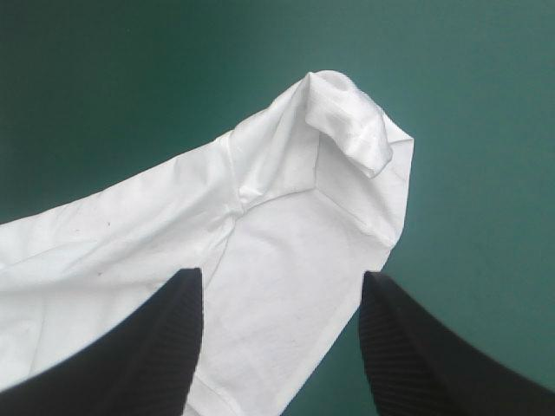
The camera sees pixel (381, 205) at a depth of 322 mm.
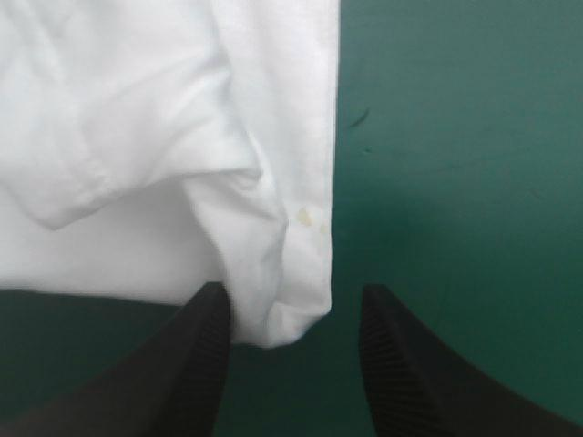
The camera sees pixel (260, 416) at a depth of 158 mm.
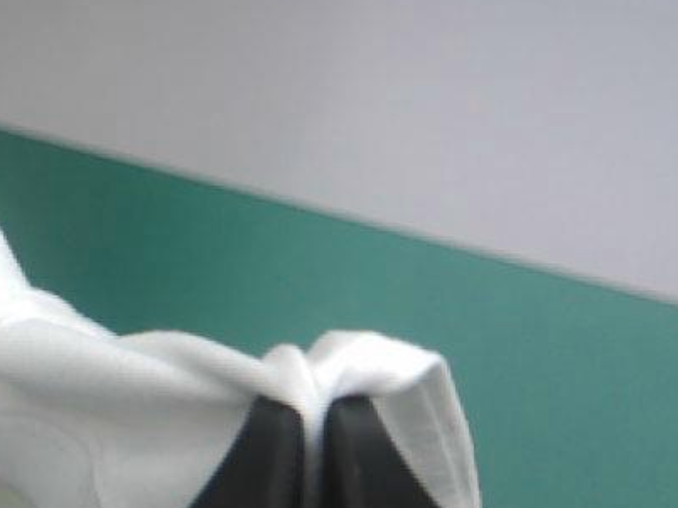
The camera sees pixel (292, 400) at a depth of 112 mm.
